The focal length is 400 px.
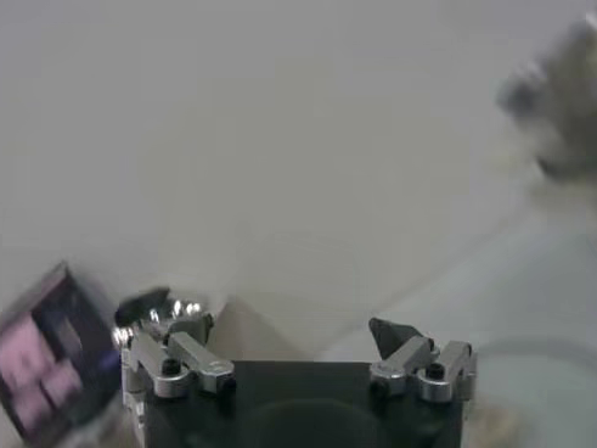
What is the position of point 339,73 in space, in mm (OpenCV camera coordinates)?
(70, -257, 690)

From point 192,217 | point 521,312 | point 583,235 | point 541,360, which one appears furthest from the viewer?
point 192,217

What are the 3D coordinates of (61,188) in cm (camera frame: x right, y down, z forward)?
(-49.1, -7.4, 79.7)

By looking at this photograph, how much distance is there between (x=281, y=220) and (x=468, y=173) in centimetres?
33.4

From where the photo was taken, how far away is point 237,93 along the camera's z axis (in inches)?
28.26

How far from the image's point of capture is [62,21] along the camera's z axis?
73.3 cm

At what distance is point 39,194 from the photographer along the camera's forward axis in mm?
807

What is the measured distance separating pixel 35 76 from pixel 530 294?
922 millimetres

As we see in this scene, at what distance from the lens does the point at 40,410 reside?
84.1 cm

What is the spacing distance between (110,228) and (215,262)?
23.4cm

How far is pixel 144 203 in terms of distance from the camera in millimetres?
778

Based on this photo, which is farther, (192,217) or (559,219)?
(192,217)

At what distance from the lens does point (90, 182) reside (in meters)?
0.786

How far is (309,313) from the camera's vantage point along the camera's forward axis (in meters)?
0.772

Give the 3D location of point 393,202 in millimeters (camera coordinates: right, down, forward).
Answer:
(166, -37, 715)

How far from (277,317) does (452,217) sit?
1.217ft

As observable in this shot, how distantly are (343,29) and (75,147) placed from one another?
560 mm

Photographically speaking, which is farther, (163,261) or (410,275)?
(163,261)

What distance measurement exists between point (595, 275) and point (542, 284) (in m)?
0.058

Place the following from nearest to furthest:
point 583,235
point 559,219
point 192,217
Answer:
point 583,235
point 559,219
point 192,217

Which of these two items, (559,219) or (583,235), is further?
(559,219)

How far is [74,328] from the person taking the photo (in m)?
0.801

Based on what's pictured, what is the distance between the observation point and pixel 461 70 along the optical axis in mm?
665
